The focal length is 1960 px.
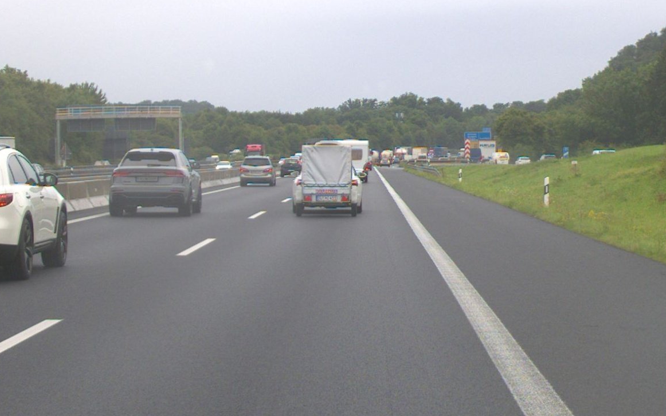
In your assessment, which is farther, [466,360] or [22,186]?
[22,186]

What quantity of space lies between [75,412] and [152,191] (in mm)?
36136

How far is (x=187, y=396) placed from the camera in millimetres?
12491

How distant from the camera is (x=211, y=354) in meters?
14.9

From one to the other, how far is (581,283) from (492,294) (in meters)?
2.51

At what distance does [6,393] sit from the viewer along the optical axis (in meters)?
12.7

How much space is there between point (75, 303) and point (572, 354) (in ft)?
21.9

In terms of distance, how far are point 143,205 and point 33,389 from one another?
119 feet

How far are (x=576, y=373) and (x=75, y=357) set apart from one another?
3.77 meters

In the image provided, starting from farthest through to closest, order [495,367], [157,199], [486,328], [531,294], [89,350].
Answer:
[157,199], [531,294], [486,328], [89,350], [495,367]

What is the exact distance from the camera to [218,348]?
616 inches

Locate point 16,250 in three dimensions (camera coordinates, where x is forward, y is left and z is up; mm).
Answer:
(22420, 3593, -483)

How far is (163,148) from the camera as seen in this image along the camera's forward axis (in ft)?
159

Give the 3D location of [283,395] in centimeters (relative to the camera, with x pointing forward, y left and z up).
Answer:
(1250, 31, -118)

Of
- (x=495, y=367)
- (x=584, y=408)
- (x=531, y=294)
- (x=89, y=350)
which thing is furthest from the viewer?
(x=531, y=294)

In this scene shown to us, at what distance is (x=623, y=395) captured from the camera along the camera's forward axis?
1270 cm

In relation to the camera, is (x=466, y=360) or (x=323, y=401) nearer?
(x=323, y=401)

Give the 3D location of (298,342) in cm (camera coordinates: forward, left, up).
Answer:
(1599, 28, -109)

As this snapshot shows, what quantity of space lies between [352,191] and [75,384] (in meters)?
35.2

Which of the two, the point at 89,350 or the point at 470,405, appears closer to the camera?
the point at 470,405

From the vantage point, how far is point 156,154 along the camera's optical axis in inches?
1893

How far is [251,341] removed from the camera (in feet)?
53.1

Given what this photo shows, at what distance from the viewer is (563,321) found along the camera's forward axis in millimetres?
18366
